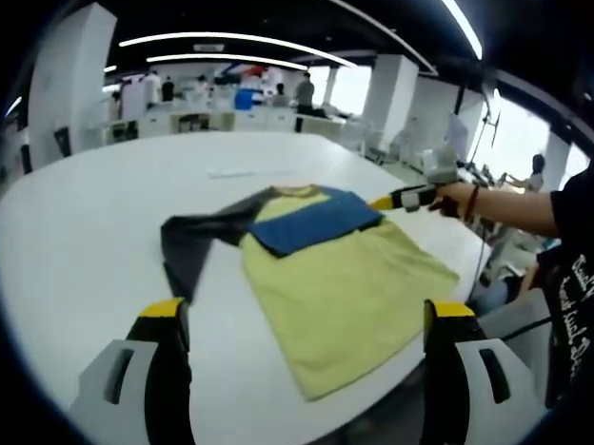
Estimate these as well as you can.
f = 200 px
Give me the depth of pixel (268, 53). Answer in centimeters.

460.0 cm.

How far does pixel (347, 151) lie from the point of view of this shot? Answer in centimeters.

100.9 cm.

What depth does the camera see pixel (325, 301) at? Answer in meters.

0.261 m.

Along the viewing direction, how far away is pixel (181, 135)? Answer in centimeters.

89.3 cm.

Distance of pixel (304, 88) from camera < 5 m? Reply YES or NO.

YES.

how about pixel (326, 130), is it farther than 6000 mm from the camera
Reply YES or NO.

NO.

